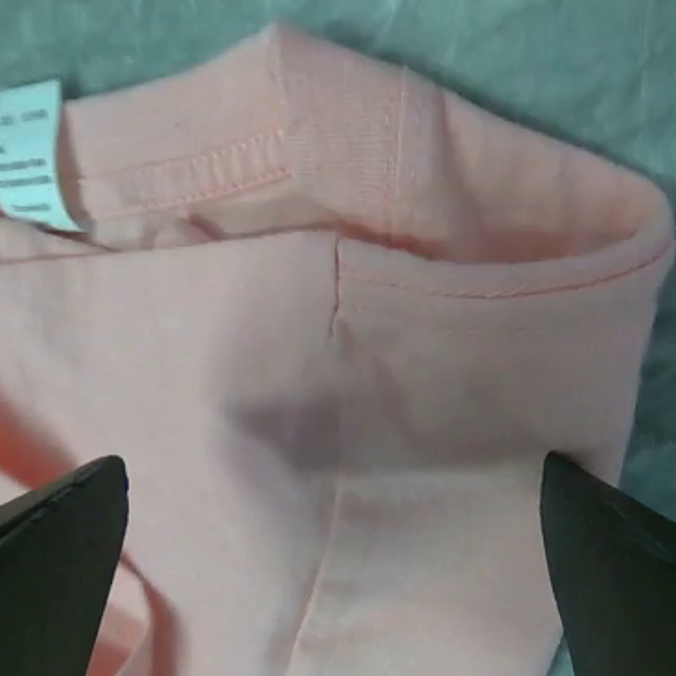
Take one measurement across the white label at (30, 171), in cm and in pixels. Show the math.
Real size ≈ 3.4 cm
Edges: (18, 87), (39, 223)
Size in pixels = √((39 − 18)² + (223 − 87)²) = 138 px
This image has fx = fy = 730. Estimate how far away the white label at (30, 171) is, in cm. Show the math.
Distance = focal length × real size ÷ size in pixels = 730 × 3.4 ÷ 138 = 18.0 cm
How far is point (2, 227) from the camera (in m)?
0.186
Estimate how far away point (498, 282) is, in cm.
13.1
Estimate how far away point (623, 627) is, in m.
0.102
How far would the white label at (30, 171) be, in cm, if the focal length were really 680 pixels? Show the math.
Distance = focal length × real size ÷ size in pixels = 680 × 3.4 ÷ 138 = 16.8 cm
